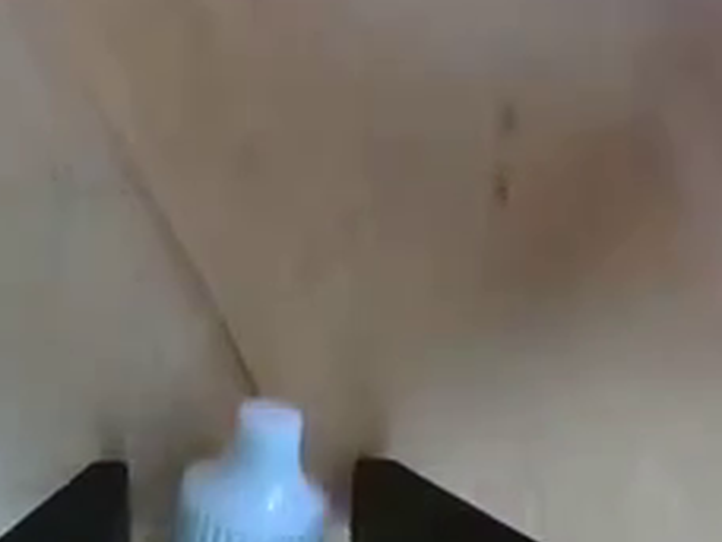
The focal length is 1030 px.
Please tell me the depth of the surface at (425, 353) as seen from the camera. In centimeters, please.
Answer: 10.6
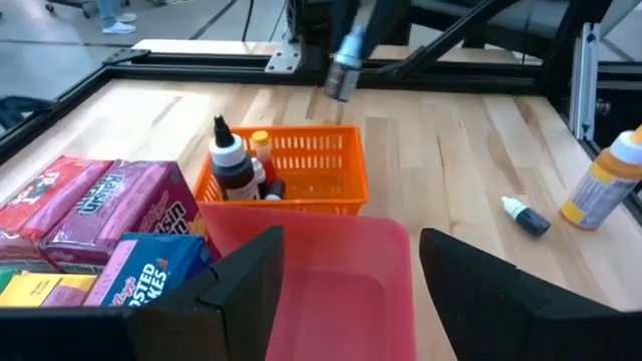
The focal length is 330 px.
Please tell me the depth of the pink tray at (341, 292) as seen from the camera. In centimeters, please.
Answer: 27.3
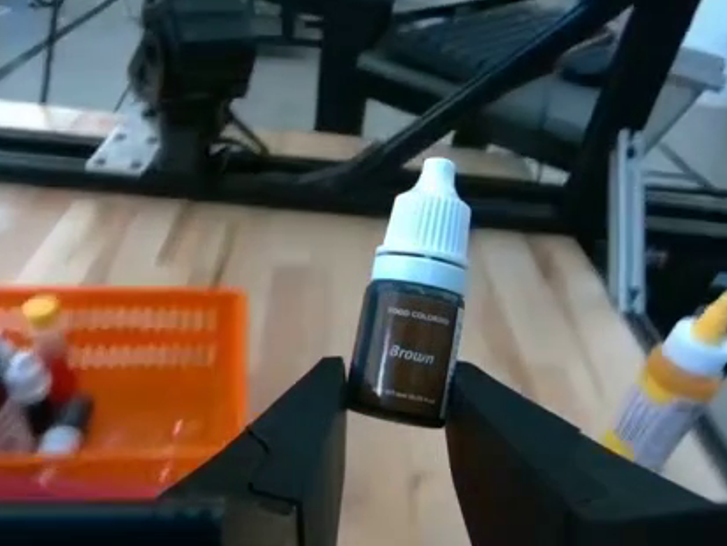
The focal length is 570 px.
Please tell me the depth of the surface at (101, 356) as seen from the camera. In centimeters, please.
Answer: 31.7
